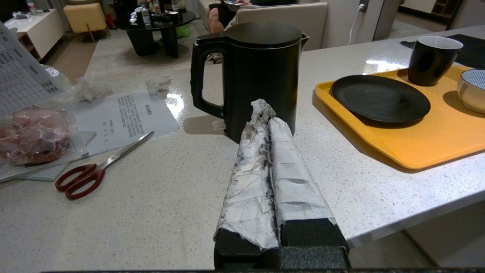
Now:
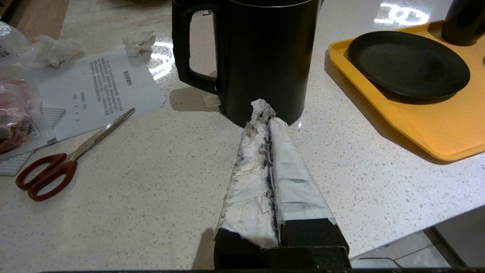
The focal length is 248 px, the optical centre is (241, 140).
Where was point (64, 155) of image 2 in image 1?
[95, 165]
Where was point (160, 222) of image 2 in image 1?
[173, 216]
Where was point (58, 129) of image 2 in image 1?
[90, 146]
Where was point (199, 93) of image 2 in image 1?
[208, 121]
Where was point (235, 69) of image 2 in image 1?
[238, 96]
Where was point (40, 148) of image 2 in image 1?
[75, 160]
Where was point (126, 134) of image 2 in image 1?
[146, 150]
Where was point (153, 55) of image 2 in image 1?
[169, 95]
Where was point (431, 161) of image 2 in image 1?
[401, 170]
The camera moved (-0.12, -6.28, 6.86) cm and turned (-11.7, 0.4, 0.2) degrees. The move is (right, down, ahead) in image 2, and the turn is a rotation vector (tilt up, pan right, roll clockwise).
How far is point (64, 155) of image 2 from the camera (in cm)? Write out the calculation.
In image 1: (95, 165)
Lens distortion: small
Corrected for the turn = (95, 165) rotated by (11.7, -0.4, -0.2) degrees = (93, 115)
Parallax in y = 115 - 155 = -40 px
Pixels from centre = 115 - 140 = -25 px
Depth = (focal length · move down - pixels from centre · move ahead) / parallax = (248 · (-6.28) - (-25) · 6.86) / (-40) = (-1557.44 - (-171.5)) / (-40) = -1385.94 / (-40) = 34.6 cm
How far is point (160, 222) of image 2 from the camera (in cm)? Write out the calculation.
In image 1: (173, 216)
Lens distortion: small
Corrected for the turn = (173, 216) rotated by (11.7, -0.4, -0.2) degrees = (174, 163)
Parallax in y = 163 - 222 = -59 px
Pixels from centre = 163 - 140 = 23 px
Depth = (focal length · move down - pixels from centre · move ahead) / parallax = (248 · (-6.28) - 23 · 6.86) / (-59) = (-1557.44 - 157.78) / (-59) = -1715.22 / (-59) = 29.1 cm
